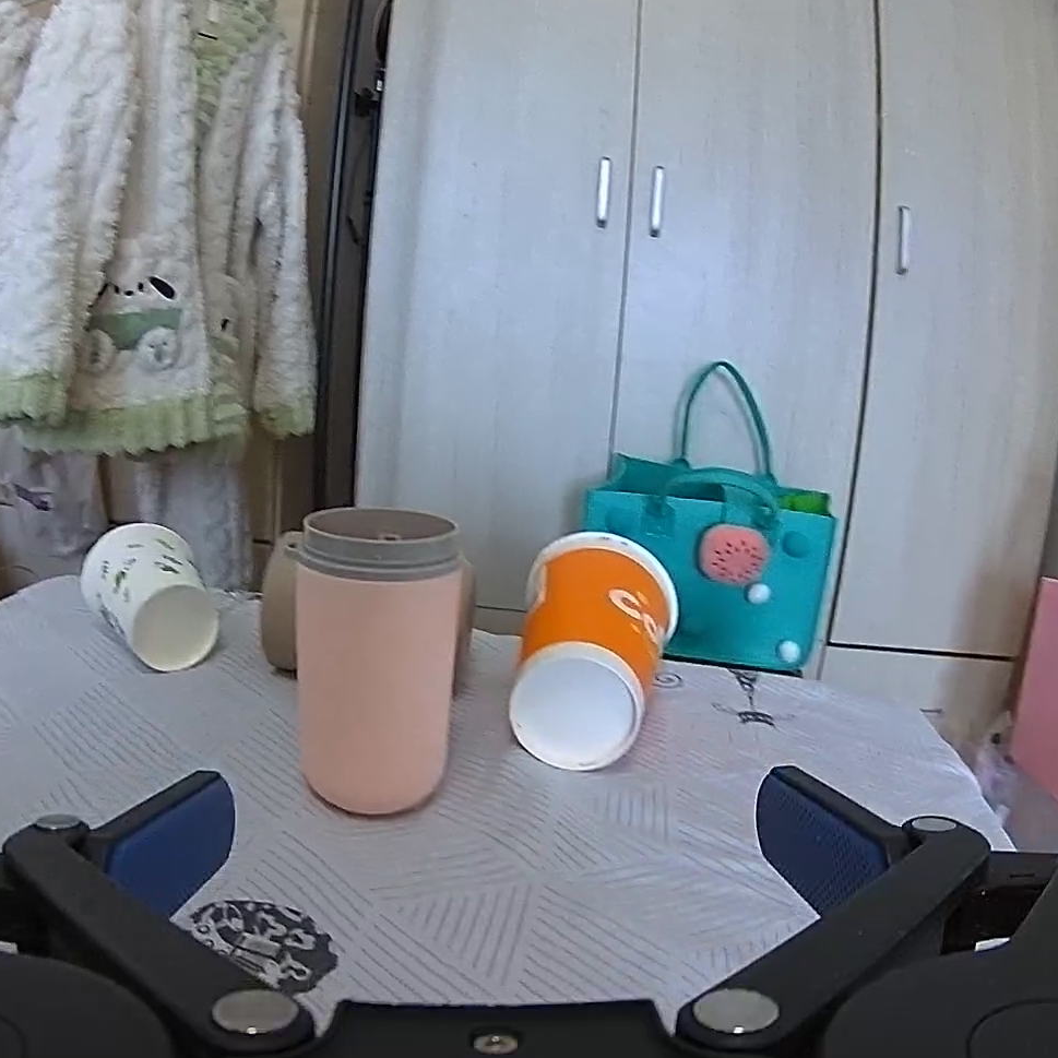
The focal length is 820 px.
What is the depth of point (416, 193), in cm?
101.6
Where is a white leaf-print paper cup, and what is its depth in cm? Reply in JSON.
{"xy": [151, 608], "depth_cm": 40.4}
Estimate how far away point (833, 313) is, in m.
0.997
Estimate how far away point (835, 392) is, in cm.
102.5
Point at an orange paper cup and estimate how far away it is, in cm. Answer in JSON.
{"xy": [593, 663], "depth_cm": 34.9}
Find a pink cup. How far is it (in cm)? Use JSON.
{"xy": [377, 663], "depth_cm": 28.8}
